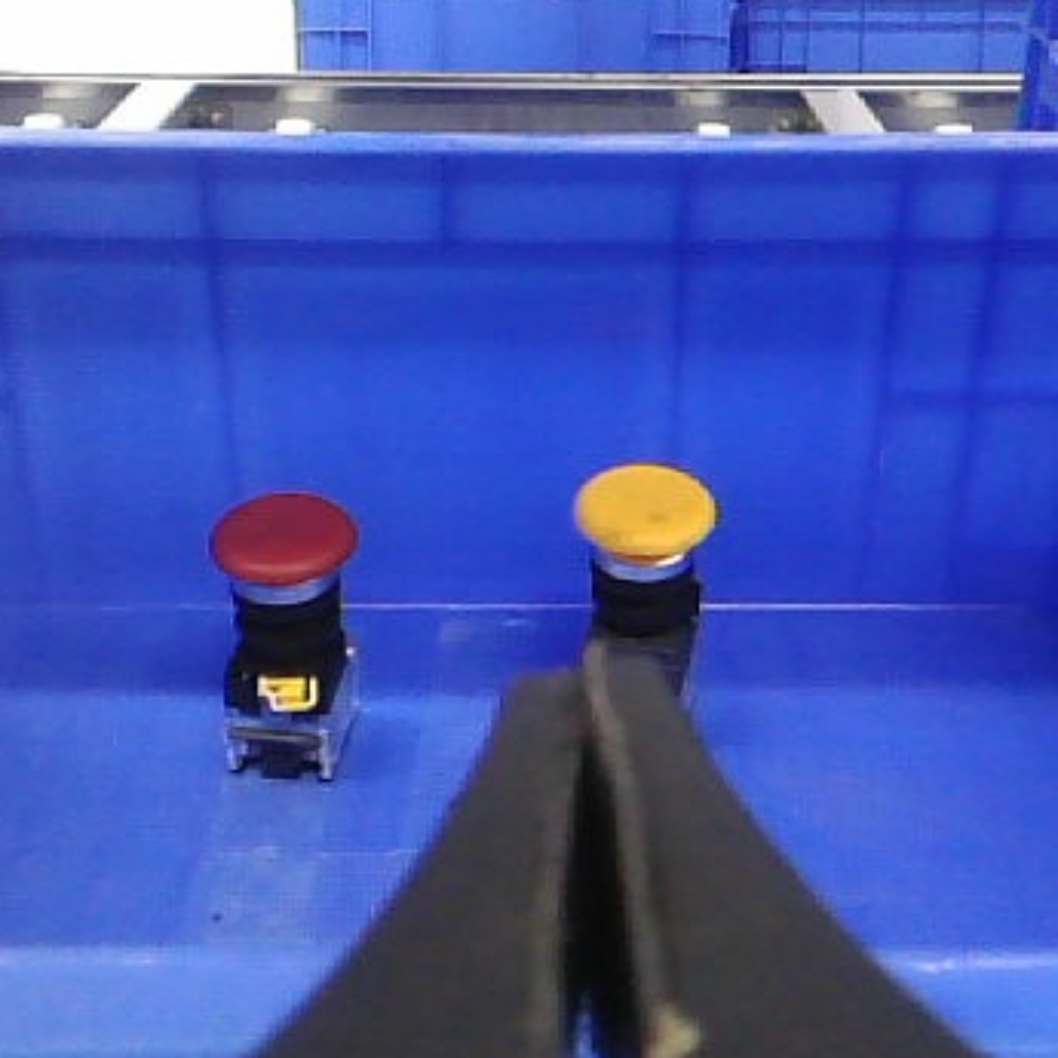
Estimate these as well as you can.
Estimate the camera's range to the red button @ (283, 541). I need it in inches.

About 16 in

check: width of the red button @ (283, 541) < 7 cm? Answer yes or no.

Yes

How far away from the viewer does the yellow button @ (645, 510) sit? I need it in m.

About 0.41 m

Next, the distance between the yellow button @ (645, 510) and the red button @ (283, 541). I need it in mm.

About 97 mm

